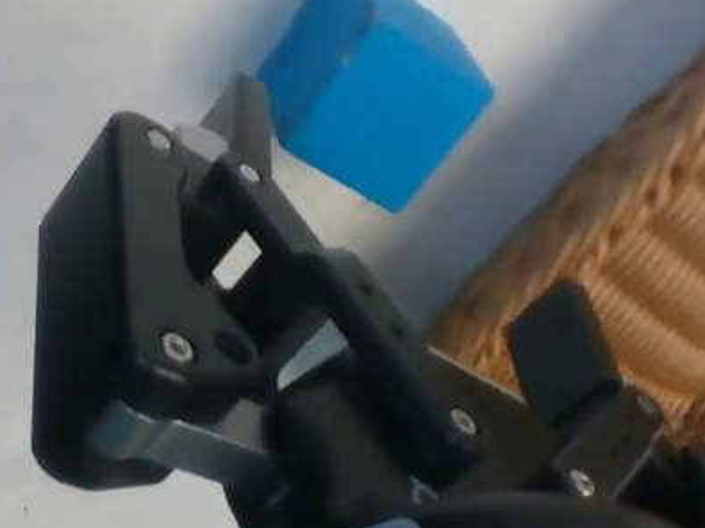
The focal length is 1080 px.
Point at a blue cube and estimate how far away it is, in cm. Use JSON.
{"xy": [381, 81], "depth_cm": 32.3}
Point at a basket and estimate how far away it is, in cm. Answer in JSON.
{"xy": [693, 268], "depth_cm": 43.6}
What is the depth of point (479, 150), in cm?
40.3
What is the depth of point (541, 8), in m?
0.371
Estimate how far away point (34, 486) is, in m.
0.480
